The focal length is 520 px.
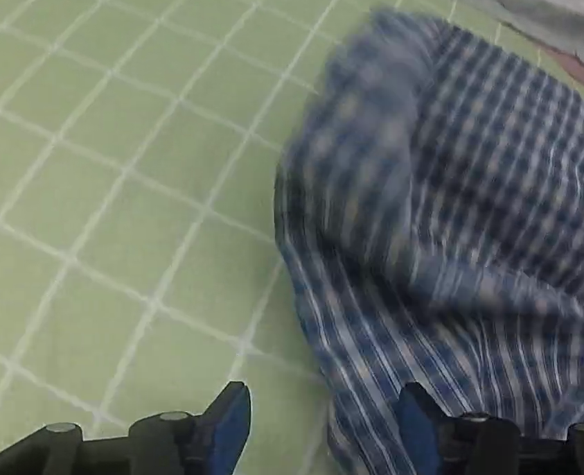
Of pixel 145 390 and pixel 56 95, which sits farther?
pixel 56 95

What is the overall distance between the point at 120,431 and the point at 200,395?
0.108ft

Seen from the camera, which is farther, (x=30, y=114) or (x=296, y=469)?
(x=30, y=114)

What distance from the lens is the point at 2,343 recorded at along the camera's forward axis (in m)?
0.165

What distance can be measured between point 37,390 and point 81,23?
18.9cm

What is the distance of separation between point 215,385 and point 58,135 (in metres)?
0.129

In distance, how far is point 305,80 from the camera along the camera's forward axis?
269 mm

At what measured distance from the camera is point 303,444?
0.182 m

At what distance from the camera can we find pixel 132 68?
0.788ft

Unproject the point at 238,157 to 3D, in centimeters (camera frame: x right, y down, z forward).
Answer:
(-2.5, -3.7, 23.4)

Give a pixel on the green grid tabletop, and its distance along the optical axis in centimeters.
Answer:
(13,114), 20.9 centimeters

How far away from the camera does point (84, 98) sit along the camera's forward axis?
225mm

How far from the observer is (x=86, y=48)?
23.8 cm

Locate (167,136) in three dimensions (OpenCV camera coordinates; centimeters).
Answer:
(-5.7, -4.6, 22.9)

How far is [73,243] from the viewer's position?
7.60 inches

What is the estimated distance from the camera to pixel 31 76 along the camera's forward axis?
0.221 meters

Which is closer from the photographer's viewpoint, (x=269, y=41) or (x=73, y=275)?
(x=73, y=275)

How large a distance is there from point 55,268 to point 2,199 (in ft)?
0.132
